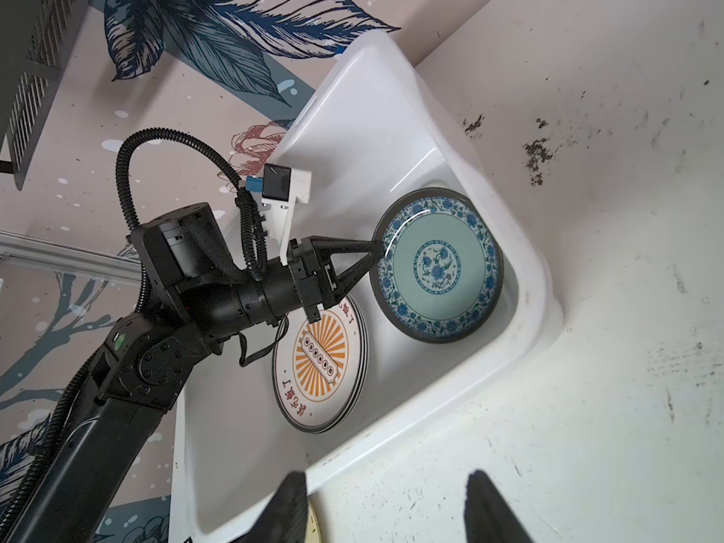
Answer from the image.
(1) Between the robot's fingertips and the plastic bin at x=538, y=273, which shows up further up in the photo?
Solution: The plastic bin at x=538, y=273 is further up in the photo.
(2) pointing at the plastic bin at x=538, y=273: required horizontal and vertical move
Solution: Correction is 8.3 cm to the right and 0.2 cm up.
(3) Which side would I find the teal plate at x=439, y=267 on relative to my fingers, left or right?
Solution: Right, no doubt.
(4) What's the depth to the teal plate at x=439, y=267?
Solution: Somewhere near 38.5 cm.
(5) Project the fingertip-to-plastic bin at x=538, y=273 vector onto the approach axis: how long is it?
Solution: Looks like 11.2 cm.
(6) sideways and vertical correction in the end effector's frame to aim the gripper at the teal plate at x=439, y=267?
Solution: In the gripper's frame, pointing the fingers straight at the teal plate at x=439, y=267 calls for a shift of 6.0 cm to the right and 7.7 cm down.
